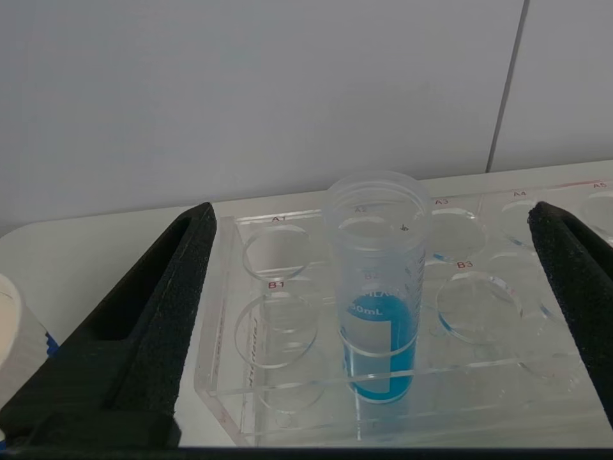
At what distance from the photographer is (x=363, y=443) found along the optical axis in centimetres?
19.4

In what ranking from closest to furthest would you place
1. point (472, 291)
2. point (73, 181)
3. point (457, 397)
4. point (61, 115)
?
point (457, 397) < point (472, 291) < point (61, 115) < point (73, 181)

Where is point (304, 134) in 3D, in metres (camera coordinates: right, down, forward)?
(-0.001, -0.065, 0.283)

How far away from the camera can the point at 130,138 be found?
28.4 cm

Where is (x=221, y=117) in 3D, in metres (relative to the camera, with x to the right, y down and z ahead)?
(-0.055, -0.074, 0.273)

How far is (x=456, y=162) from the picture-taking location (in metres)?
0.30

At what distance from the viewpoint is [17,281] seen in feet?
0.97

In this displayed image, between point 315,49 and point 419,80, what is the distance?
70mm

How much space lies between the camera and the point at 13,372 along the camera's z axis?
0.14 m

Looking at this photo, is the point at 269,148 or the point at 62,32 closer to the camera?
the point at 62,32

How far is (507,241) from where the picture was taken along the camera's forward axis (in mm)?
245

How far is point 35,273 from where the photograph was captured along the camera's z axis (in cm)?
29.9

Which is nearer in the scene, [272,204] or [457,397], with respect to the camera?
[457,397]

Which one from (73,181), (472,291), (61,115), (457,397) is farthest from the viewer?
(73,181)

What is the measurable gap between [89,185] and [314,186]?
16.5 centimetres

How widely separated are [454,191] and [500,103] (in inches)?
2.67

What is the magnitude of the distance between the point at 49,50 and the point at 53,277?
0.482 ft

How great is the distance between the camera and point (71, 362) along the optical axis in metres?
0.07

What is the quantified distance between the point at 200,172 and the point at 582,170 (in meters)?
0.29

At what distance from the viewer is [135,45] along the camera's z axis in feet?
0.78

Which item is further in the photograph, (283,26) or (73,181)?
(73,181)

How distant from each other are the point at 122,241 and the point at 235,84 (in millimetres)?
145

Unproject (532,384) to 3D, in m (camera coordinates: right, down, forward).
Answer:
(0.112, 0.077, 0.195)
